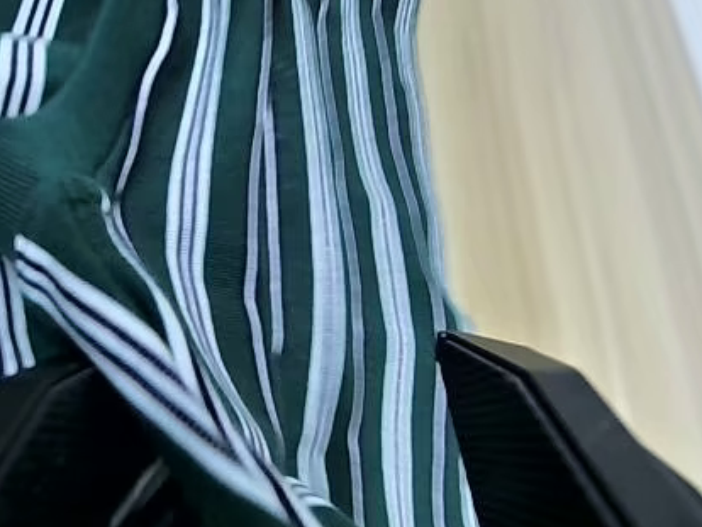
Q: Estimate the distance from the camera to the spot at pixel (363, 17). Use mm.
A: About 238 mm.
Q: Are the camera and the spot at pixel (261, 327) less than 70 mm apart? Answer yes or no.
A: No.
Q: What is the distance between the camera and the spot at pixel (163, 131)? Use mm.
A: About 137 mm.
